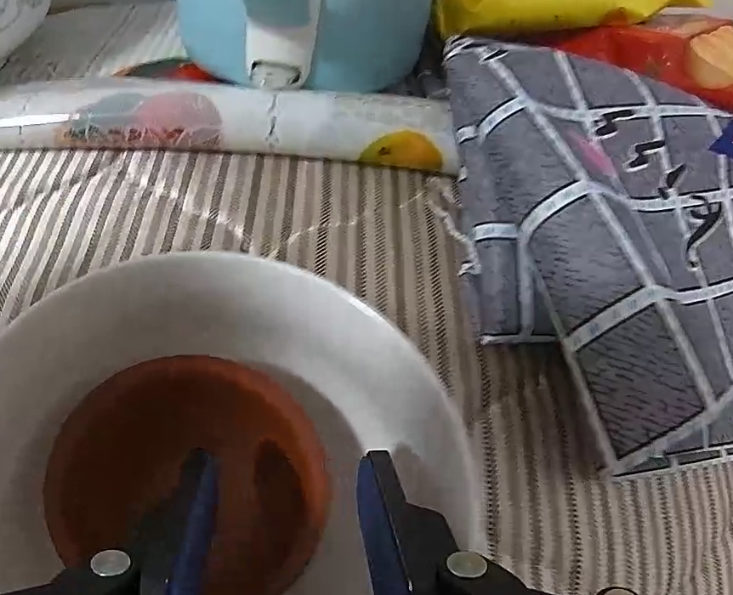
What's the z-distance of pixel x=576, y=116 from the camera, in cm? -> About 20 centimetres.
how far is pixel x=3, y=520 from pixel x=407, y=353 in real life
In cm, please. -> About 11 centimetres.
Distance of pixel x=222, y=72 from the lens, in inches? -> About 10 inches.
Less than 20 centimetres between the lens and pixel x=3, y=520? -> Yes.
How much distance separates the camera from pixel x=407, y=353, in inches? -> About 5 inches.
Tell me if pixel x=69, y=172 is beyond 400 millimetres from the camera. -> No.
